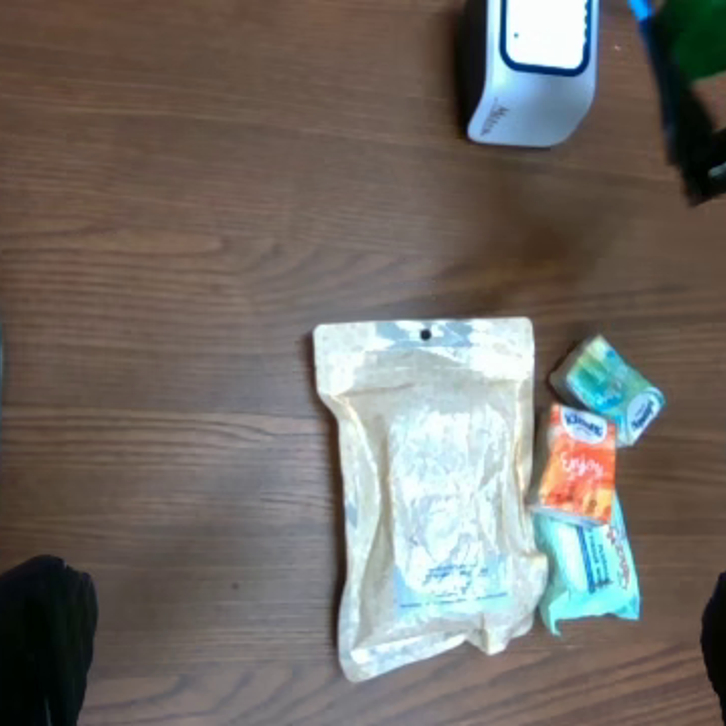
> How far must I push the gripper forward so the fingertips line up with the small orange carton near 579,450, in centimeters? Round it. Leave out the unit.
31
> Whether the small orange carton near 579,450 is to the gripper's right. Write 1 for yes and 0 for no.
1
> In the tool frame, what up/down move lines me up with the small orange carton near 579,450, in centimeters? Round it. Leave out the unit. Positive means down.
18
